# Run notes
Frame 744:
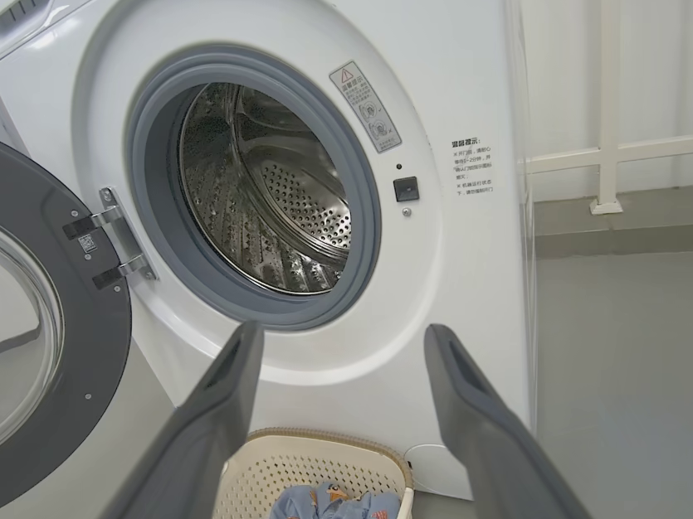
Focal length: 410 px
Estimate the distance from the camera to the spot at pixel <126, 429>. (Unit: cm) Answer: ~85.8 centimetres
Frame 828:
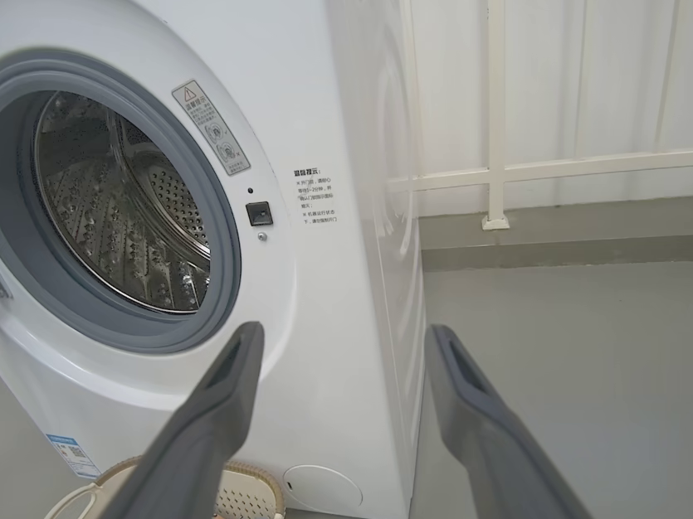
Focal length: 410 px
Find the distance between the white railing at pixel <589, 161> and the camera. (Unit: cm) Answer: ~99.6 centimetres
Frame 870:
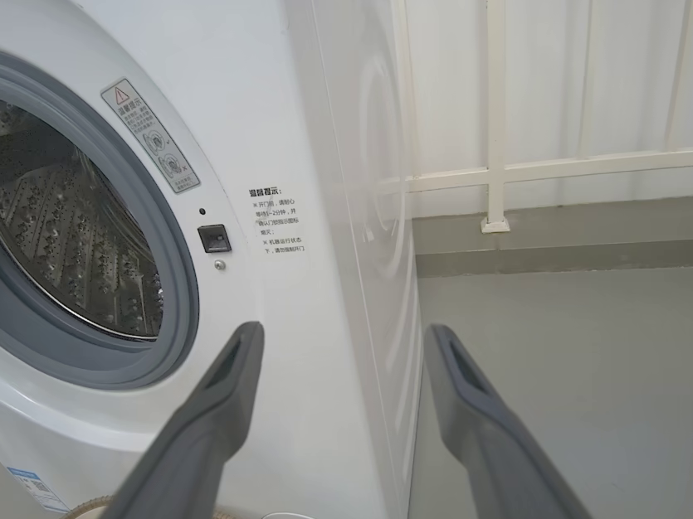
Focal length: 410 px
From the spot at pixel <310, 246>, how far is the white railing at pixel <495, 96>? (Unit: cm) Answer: ~81.6 centimetres
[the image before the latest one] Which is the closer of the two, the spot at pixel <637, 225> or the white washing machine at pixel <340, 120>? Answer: The white washing machine at pixel <340, 120>
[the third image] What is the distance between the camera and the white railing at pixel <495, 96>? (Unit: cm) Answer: ~91.2 centimetres
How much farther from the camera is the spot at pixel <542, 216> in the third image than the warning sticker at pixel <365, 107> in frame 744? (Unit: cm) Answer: 75.5 centimetres
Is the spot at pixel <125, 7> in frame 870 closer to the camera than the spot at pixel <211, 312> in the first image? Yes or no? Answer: Yes
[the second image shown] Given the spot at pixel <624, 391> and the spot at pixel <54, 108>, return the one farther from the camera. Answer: The spot at pixel <624, 391>
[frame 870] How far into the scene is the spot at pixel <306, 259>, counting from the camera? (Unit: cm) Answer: ~26.7 centimetres
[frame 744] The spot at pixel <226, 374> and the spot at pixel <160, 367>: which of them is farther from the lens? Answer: The spot at pixel <160, 367>
